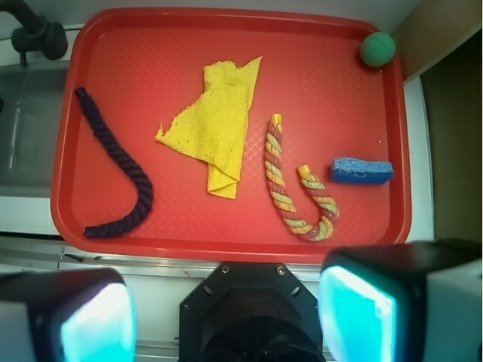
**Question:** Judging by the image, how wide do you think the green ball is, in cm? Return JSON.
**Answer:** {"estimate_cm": 4.4}

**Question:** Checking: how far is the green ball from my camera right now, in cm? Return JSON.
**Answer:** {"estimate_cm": 30.0}

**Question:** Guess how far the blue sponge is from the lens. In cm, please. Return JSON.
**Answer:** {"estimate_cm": 28.5}

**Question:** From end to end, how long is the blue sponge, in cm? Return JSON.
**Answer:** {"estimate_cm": 7.3}

